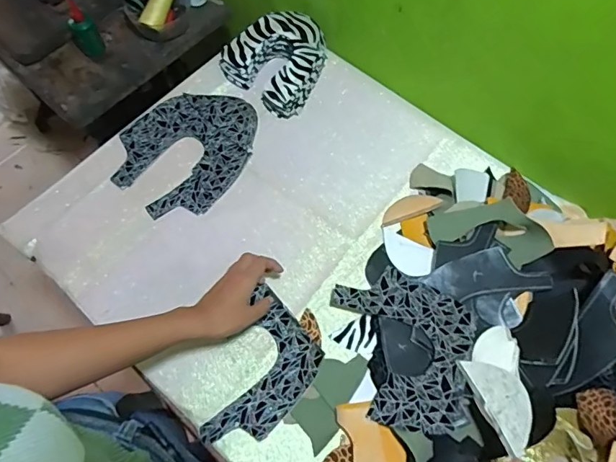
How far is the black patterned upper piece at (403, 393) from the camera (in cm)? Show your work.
Endpoints: (393, 266), (393, 428)
Actual span ~ 21.2 cm
Span in the image = 428 - 266 = 162 px
Focal length ~ 470 px
Depth = focal length * actual span / span in the image = 470 * 21.2 / 162 = 61.5 cm
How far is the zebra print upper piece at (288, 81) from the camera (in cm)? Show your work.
Endpoints: (225, 45), (305, 105)
Actual span ~ 18.1 cm
Span in the image = sqrt((305 - 225)**2 + (105 - 45)**2) = 100 px
Depth = focal length * actual span / span in the image = 470 * 18.1 / 100 = 85.1 cm
